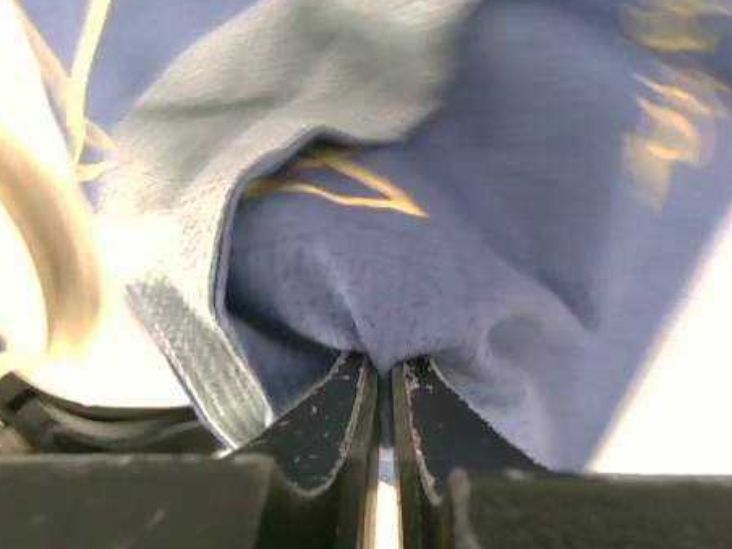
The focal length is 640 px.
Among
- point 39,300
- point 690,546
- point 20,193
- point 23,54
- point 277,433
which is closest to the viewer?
point 690,546

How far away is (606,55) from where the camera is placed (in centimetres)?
19.1

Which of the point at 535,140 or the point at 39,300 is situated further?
the point at 39,300

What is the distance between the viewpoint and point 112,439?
29.4 centimetres

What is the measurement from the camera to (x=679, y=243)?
21.8 centimetres

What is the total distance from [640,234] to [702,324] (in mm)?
61

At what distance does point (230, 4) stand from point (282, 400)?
0.443 feet

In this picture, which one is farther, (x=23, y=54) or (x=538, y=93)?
(x=23, y=54)

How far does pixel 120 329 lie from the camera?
36.7 centimetres

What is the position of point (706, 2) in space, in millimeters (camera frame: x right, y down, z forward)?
(103, -82, 182)

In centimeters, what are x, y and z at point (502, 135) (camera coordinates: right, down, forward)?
(4.4, -4.5, 20.2)

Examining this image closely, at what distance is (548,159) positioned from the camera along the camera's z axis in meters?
0.20

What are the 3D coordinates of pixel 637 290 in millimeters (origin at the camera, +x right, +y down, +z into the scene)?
(98, 6, 223)

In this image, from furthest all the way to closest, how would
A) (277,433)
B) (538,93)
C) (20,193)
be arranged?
(20,193), (538,93), (277,433)

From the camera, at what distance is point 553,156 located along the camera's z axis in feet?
0.66

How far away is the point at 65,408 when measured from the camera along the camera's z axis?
11.75 inches

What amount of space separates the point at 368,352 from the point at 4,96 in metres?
0.28

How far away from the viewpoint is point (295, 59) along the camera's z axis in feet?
0.65

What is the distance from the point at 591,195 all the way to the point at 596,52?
0.05m

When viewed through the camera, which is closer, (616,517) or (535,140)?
(616,517)

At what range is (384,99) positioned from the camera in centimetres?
19.7

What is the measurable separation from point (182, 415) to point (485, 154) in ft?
0.71

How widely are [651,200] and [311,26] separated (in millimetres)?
126
